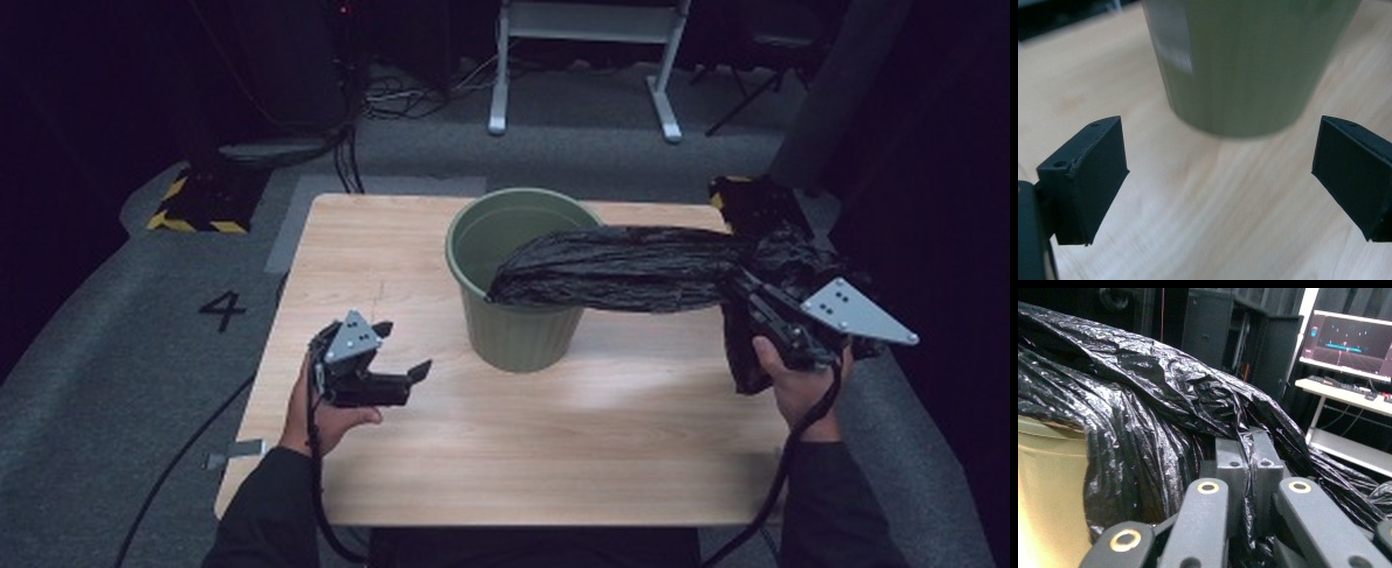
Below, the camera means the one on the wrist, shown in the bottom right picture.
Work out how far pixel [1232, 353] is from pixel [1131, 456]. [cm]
211.5 cm
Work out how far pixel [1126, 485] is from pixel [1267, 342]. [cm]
199.6 cm
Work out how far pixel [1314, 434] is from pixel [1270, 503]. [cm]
196.7 cm
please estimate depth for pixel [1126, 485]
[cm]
9.7 cm
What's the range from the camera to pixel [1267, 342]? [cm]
190.5 cm
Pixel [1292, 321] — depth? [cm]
168.5 cm
